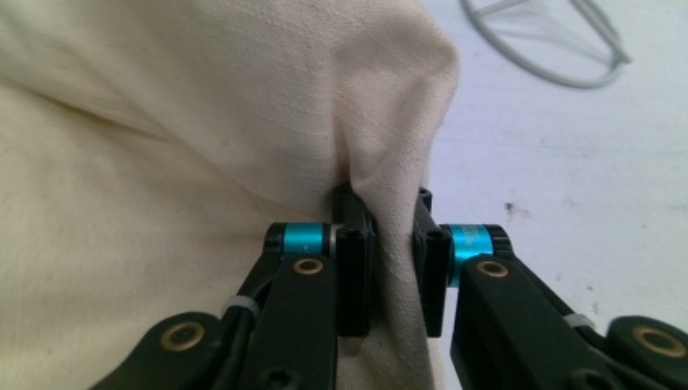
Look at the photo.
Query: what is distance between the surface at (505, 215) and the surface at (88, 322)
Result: 17.6 centimeters
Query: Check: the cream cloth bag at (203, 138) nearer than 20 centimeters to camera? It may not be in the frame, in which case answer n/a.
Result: Yes.
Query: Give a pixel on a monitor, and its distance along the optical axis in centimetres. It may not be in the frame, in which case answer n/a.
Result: n/a
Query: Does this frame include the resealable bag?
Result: No.
